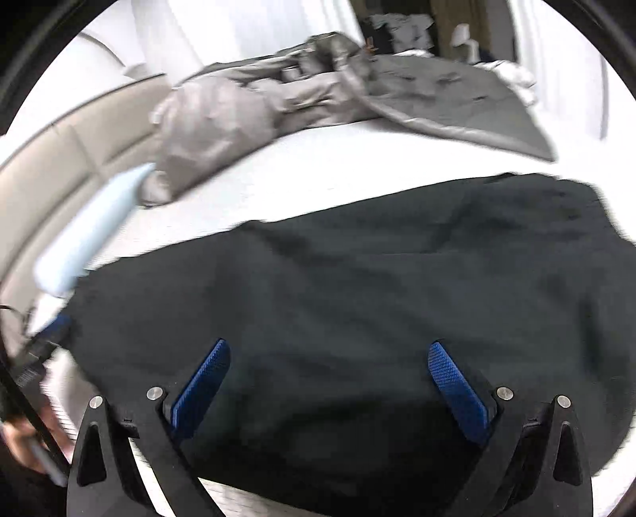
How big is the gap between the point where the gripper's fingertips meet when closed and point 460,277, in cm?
10.4

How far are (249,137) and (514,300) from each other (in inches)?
28.75

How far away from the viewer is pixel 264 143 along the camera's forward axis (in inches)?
26.53

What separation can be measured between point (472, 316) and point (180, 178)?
0.700m

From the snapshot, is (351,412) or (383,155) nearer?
(351,412)

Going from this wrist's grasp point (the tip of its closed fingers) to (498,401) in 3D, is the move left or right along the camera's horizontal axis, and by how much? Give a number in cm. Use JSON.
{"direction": "right", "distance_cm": 5.7}

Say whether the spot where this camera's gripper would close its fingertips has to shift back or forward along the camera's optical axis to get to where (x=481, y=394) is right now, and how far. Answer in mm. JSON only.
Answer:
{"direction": "back", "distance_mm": 65}

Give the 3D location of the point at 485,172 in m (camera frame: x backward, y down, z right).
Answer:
(-0.302, -0.160, 0.249)

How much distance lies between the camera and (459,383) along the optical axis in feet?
0.253

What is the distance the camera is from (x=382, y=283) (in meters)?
0.168

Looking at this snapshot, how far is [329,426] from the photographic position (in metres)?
0.112

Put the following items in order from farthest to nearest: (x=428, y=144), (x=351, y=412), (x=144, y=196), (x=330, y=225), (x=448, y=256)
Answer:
(x=144, y=196)
(x=428, y=144)
(x=330, y=225)
(x=448, y=256)
(x=351, y=412)

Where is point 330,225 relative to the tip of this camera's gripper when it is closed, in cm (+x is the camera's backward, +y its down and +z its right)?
(-10.1, -8.3, 0.2)

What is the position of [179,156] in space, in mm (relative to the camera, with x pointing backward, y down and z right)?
(-491, -304, -383)

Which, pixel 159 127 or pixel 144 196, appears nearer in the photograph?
pixel 159 127

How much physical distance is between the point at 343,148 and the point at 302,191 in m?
0.208

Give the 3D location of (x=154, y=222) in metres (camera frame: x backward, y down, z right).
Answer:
(-0.522, -0.138, -0.460)

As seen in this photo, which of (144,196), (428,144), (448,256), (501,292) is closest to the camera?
(501,292)

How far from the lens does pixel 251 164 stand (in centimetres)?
59.9

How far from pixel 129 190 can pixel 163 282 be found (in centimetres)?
82.7

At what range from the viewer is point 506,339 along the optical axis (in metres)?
0.117

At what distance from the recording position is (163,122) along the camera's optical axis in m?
0.425

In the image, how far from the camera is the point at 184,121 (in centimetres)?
45.5

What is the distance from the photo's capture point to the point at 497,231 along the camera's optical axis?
6.72 inches

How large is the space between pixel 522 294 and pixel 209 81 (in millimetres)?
860

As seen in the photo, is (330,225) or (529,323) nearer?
(529,323)

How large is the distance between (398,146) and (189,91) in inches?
23.04
